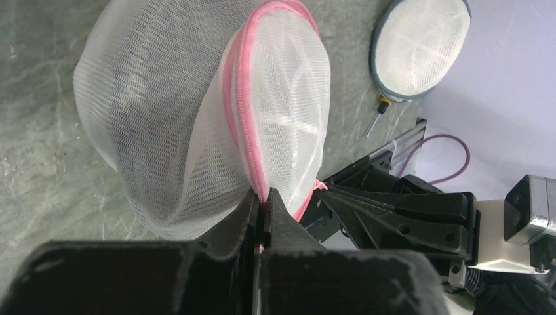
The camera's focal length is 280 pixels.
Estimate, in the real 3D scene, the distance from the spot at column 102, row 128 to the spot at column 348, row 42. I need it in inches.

~12.4 in

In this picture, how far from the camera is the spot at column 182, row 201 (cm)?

It's roughly 14.9 cm from the lens.

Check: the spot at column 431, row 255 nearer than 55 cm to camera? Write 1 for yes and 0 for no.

1

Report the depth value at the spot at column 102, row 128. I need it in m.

Roughly 0.152 m from the viewpoint.

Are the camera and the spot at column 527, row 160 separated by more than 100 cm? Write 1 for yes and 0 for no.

0

